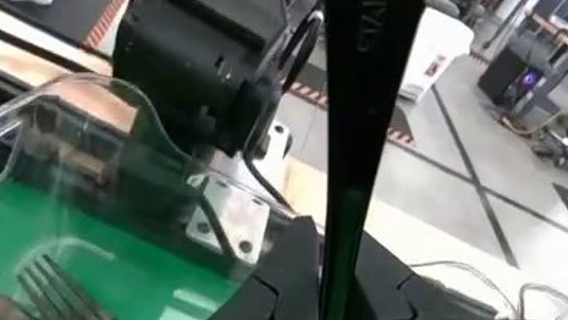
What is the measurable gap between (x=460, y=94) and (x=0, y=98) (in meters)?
4.447

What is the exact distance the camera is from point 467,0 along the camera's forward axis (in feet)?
17.011

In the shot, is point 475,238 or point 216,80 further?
point 475,238

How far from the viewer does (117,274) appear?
0.881ft

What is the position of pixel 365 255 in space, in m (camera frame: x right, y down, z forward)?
(0.014, 0.017, 0.083)

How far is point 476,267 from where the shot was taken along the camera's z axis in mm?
454

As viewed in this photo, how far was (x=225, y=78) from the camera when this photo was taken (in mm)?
234

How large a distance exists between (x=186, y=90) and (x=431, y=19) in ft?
10.690

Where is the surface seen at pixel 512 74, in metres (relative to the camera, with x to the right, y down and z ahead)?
(2.122, -0.799, 4.413)

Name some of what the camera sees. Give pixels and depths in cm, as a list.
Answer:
- dark fork (355, 87): 5.9 cm

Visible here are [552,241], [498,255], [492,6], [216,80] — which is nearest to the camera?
[216,80]

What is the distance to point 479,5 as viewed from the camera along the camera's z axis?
16.745 ft

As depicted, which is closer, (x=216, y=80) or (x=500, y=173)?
(x=216, y=80)

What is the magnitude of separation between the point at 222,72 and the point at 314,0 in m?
0.101

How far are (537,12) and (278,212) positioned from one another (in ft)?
17.062

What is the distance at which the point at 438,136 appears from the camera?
3253 millimetres

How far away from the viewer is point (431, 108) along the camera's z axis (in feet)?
11.915

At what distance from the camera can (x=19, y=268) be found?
0.241 meters
